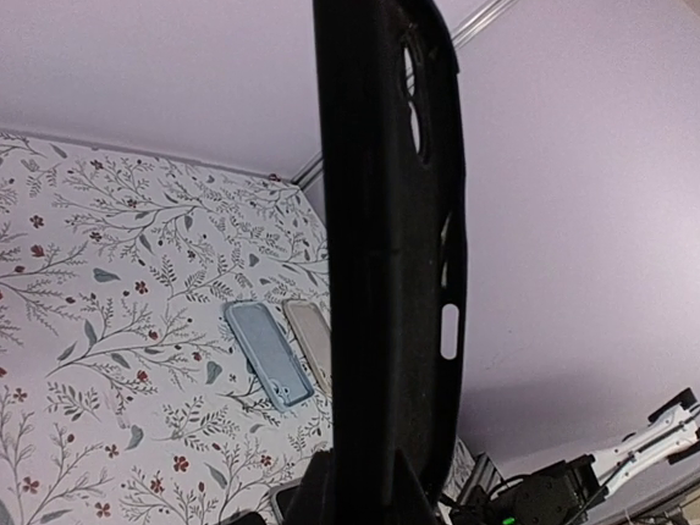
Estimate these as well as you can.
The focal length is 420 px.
At what distance from the camera does the spot at pixel (x=552, y=250) appear?
A: 115.3 cm
B: 71.1 cm
C: 186.8 cm
D: 43.9 cm
B
Out of the spot at pixel (x=629, y=502) and the spot at pixel (x=58, y=232), which is closer in?
A: the spot at pixel (x=629, y=502)
B: the spot at pixel (x=58, y=232)
B
At what distance from the camera does the spot at pixel (x=389, y=187) appear?
A: 27.1 cm
B: 12.7 cm
C: 6.0 cm
C
Give me the depth of the spot at pixel (x=270, y=88).
A: 65.1 cm
B: 32.8 cm
A
For this image, determine the depth of the spot at pixel (x=534, y=508).
A: 6.8 cm
B: 14.8 cm
C: 32.5 cm
C
What's the z-distance of the spot at pixel (x=378, y=447) from the camera?
A: 6.5 cm
B: 3.3 cm
A
Q: distance between the spot at pixel (x=629, y=502) and the spot at pixel (x=270, y=88)?
A: 105.5 cm
B: 210.8 cm
C: 149.2 cm
A
